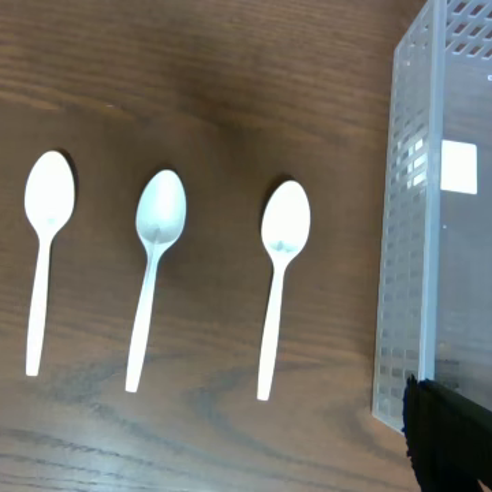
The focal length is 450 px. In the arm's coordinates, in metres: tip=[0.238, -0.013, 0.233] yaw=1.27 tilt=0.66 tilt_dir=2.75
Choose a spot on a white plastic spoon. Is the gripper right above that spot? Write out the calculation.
White plastic spoon: pixel (287, 211)
Going straight down, the gripper lands at: (164, 355)
Offset right in the image: about 0.092 m
Offset up in the image: about 0.111 m
Image right, in the arm's axes = (cos(yaw), sin(yaw)) = (cos(1.27), sin(1.27)) = (0.296, 0.955)
Image up, in the arm's axes = (-sin(yaw), cos(yaw)) = (-0.955, 0.296)
Move = offset right * image right + offset up * image up = 0.092 * (0.296, 0.955) + 0.111 * (-0.955, 0.296) = (-0.079, 0.121) m
New position = tip + move = (0.238, -0.013) + (-0.079, 0.121) = (0.159, 0.108) m
Distance to move = sqrt((-0.079)^2 + 0.121^2) = 0.145 m
Lined up (within 0.02 m)? 0.145 >= 0.02, so no
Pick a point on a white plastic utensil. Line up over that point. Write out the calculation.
White plastic utensil: pixel (163, 198)
Going straight down, the gripper lands at: (164, 355)
Offset right in the image: about -0.005 m
Offset up in the image: about 0.117 m
Image right, in the arm's axes = (cos(yaw), sin(yaw)) = (cos(1.27), sin(1.27)) = (0.296, 0.955)
Image up, in the arm's axes = (-sin(yaw), cos(yaw)) = (-0.955, 0.296)
Move = offset right * image right + offset up * image up = -0.005 * (0.296, 0.955) + 0.117 * (-0.955, 0.296) = (-0.113, 0.030) m
New position = tip + move = (0.238, -0.013) + (-0.113, 0.030) = (0.125, 0.017) m
Distance to move = sqrt((-0.113)^2 + 0.030^2) = 0.117 m
Lined up before moving (within 0.02 m)? 0.117 >= 0.02, so no
